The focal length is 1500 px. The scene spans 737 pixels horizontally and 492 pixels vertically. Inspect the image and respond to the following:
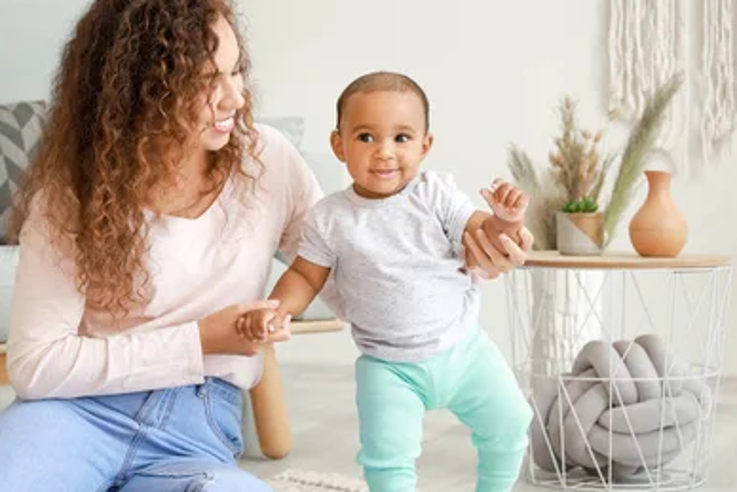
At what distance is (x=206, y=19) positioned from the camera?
1861mm

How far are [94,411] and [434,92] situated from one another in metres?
1.97

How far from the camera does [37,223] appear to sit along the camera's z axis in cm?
186

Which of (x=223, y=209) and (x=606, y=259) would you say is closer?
(x=223, y=209)

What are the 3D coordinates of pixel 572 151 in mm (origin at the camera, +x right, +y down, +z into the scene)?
(344, -160, 2550)

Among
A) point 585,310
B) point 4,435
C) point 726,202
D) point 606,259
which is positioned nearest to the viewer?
point 4,435

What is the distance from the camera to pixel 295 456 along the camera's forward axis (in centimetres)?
271

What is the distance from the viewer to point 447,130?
3652mm

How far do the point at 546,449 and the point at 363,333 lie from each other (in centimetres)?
63

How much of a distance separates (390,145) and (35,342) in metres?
0.50

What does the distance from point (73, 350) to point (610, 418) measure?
0.95 meters

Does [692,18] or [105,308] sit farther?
[692,18]

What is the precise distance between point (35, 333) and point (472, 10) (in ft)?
6.64

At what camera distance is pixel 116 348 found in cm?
182

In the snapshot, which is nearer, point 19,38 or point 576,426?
point 576,426

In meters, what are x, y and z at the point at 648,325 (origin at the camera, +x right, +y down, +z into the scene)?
(0.64, 0.18, 3.47)

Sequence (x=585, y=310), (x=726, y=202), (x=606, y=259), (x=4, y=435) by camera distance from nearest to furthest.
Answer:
(x=4, y=435) < (x=606, y=259) < (x=585, y=310) < (x=726, y=202)

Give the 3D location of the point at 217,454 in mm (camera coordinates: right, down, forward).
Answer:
(-195, 270, 1925)

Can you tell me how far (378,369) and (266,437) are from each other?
2.58ft

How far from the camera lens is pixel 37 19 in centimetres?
319

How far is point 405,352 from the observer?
191 cm

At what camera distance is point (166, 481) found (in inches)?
70.2

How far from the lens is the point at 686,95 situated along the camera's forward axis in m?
3.41
